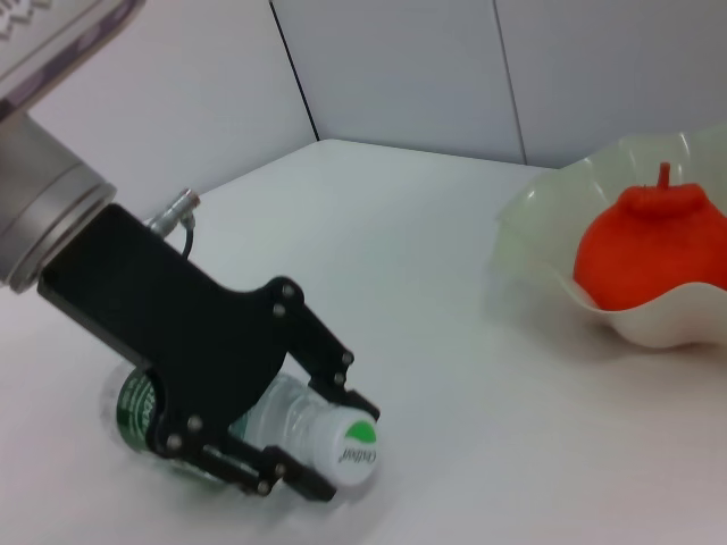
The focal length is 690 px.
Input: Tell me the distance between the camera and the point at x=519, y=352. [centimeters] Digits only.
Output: 39.3
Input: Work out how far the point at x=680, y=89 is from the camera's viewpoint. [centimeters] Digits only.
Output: 50.3
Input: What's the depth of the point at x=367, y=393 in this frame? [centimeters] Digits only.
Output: 40.1
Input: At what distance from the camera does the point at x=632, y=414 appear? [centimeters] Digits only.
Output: 32.6
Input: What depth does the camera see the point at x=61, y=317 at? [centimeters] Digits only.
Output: 64.4
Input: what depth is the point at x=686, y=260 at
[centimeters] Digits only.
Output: 34.1
